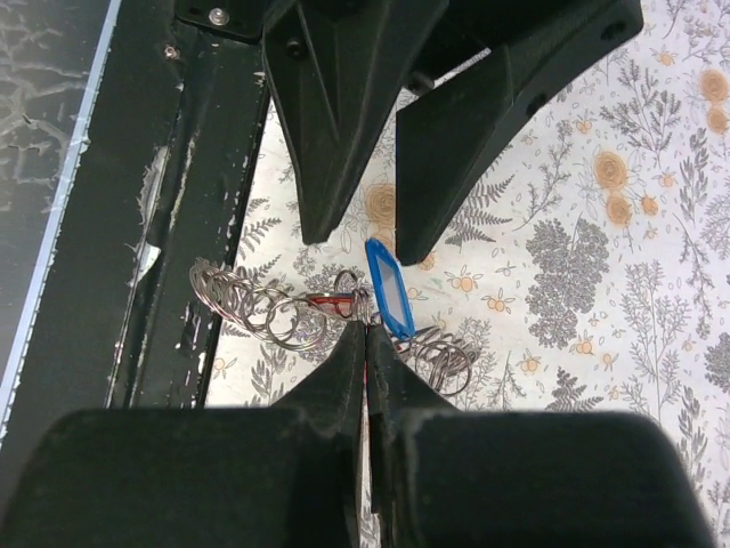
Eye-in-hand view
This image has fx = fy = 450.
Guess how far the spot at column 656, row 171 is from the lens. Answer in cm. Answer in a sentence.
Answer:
From where the picture was taken, the spot at column 656, row 171 is about 45.7 cm away.
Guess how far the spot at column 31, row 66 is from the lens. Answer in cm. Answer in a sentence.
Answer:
From where the picture was taken, the spot at column 31, row 66 is about 33.3 cm away.
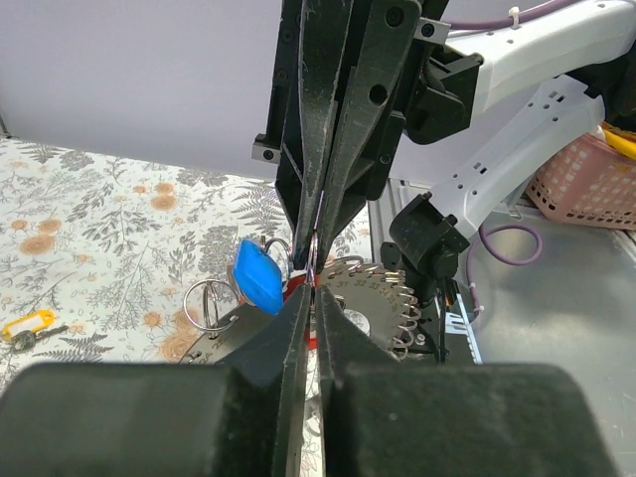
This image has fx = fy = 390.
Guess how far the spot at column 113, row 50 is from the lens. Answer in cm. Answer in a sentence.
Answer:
From where the picture was taken, the spot at column 113, row 50 is about 65.0 cm away.
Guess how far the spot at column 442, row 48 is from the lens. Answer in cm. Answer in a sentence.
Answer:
From where the picture was taken, the spot at column 442, row 48 is about 29.4 cm away.
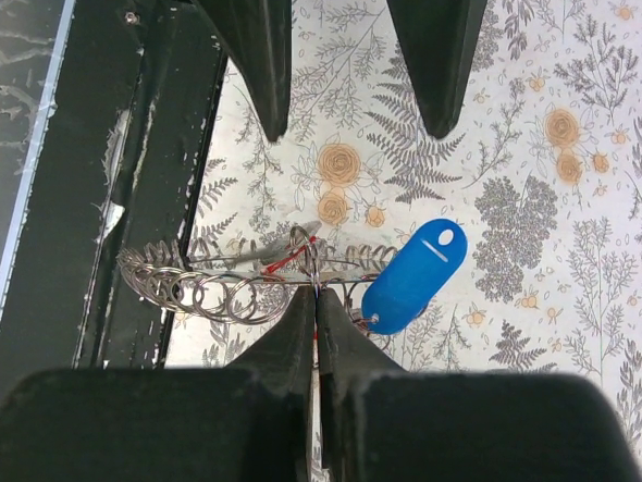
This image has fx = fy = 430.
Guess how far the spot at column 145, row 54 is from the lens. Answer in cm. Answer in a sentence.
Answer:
From where the picture was taken, the spot at column 145, row 54 is about 35.7 cm away.
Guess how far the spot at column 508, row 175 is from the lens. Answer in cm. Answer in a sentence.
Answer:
From where the picture was taken, the spot at column 508, row 175 is about 41.6 cm away.
